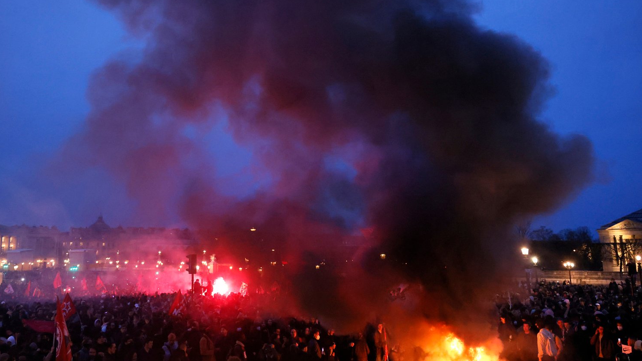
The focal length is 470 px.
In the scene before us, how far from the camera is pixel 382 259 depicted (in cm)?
1740

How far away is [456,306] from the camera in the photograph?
14463mm

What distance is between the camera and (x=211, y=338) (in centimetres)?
1155

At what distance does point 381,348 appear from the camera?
12436 millimetres

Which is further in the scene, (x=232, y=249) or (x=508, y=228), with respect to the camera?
(x=232, y=249)

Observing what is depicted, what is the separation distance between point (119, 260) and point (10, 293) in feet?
136

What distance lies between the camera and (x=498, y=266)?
49.5 ft

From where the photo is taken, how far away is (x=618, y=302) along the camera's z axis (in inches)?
952

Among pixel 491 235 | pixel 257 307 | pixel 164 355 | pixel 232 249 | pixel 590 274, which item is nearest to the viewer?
pixel 164 355

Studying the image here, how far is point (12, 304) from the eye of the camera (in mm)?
21095

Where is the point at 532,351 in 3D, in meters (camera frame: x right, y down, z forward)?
(5.39, 4.42, 12.73)

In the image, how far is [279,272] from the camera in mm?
32962

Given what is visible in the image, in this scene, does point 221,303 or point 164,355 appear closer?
point 164,355

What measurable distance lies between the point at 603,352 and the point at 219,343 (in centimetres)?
897

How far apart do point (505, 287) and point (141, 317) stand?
1191cm

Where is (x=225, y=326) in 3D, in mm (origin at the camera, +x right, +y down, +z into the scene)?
(-2912, 4459, 14081)

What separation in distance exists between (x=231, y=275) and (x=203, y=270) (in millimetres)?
2759

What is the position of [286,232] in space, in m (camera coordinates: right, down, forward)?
(-2.17, 3.19, 28.55)

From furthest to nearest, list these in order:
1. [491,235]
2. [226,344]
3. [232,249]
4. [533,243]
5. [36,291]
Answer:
1. [533,243]
2. [232,249]
3. [36,291]
4. [491,235]
5. [226,344]

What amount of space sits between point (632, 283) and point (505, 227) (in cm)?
1627

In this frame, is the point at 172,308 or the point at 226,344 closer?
the point at 226,344

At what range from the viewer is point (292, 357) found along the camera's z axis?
9343mm

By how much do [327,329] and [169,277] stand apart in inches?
1440
